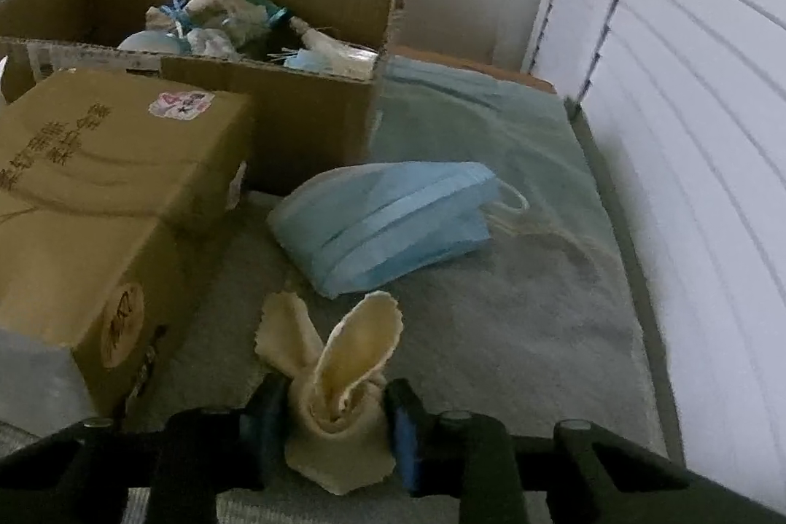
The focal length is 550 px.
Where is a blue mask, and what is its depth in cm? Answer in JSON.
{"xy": [362, 226], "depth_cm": 19.3}
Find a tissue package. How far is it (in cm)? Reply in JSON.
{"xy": [30, 281], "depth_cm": 11.9}
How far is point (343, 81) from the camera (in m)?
0.204
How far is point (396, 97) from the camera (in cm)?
33.4
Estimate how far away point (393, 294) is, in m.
0.203
